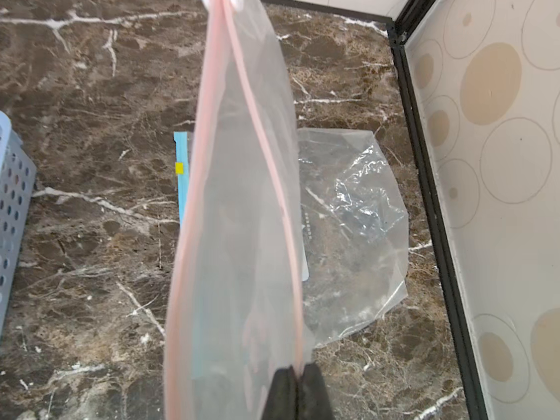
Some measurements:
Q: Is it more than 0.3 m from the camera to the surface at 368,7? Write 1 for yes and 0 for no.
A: 1
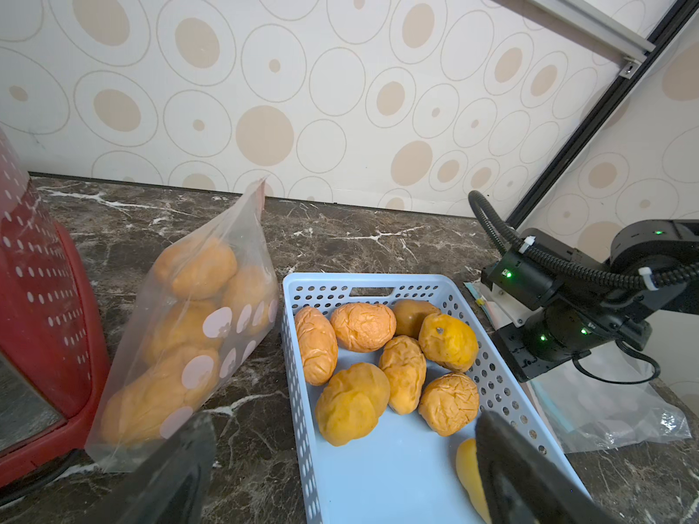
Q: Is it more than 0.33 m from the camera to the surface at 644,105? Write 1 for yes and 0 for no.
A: 1
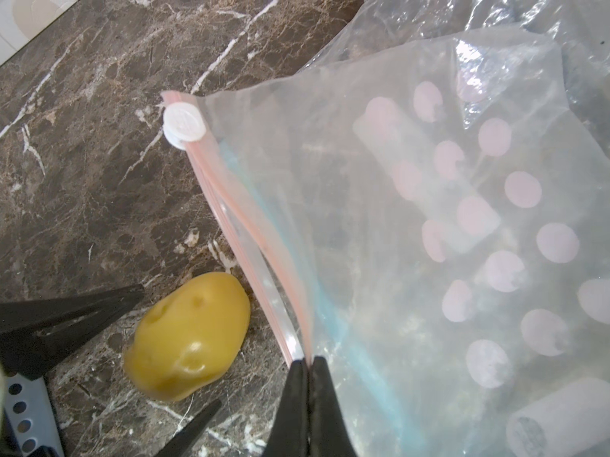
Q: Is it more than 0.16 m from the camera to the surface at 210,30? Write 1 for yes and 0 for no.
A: 1
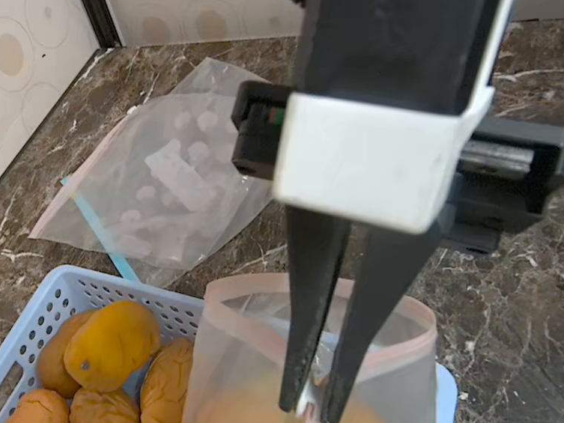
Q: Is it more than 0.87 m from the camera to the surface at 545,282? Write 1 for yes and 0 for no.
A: 0
